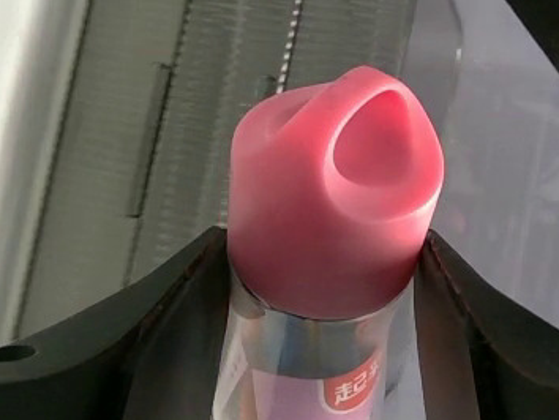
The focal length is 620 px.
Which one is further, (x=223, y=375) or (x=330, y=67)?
(x=330, y=67)

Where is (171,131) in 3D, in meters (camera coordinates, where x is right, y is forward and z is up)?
(-0.050, 0.297, 0.037)

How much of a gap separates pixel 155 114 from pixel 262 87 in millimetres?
54

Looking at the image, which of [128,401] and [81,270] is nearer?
[128,401]

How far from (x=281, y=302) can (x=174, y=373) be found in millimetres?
29

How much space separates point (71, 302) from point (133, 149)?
0.253 feet

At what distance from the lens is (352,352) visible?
0.438 ft

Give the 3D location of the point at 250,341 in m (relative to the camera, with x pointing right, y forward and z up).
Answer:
(-0.006, 0.139, -0.029)

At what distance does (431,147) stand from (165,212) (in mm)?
194

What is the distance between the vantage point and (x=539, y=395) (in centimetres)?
5.2

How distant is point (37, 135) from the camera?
29.2cm

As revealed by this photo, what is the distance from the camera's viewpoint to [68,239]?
30.8 cm

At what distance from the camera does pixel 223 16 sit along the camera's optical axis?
11.68 inches

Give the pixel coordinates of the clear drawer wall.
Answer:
[537, 179]

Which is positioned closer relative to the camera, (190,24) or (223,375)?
(223,375)

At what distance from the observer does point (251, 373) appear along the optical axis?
0.143 metres

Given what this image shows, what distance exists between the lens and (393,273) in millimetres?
121

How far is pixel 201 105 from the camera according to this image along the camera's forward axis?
0.966ft
